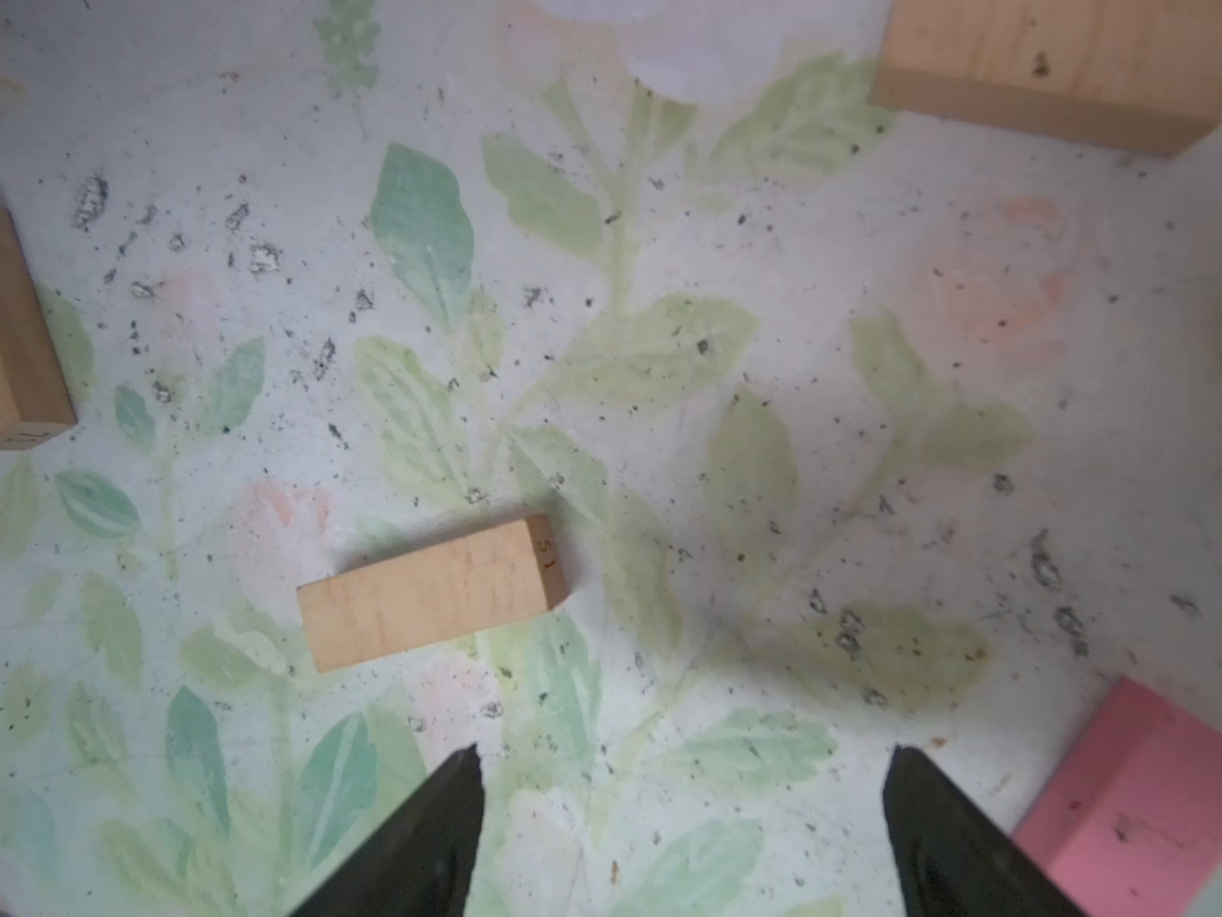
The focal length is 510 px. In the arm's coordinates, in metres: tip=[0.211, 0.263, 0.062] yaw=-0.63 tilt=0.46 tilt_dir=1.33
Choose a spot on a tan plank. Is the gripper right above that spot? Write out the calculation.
Tan plank: pixel (482, 581)
Going straight down, the gripper lands at: (712, 665)
Offset right in the picture ≈ -0.062 m
Offset up in the picture ≈ 0.024 m
Picture right, in the arm's axes = (cos(yaw), sin(yaw)) = (cos(-0.63), sin(-0.63)) = (0.808, -0.589)
Picture up, in the arm's axes = (-sin(yaw), cos(yaw)) = (0.589, 0.808)
Move = offset right · picture right + offset up · picture up = -0.062 · (0.808, -0.589) + 0.024 · (0.589, 0.808) = (-0.036, 0.056) m
Target = tip + move = (0.211, 0.263) + (-0.036, 0.056) = (0.175, 0.319) m
Distance to move = √((-0.036)² + 0.056²) = 0.067 m
Lined up (within 0.02 m)? 0.067 ≥ 0.02, so no
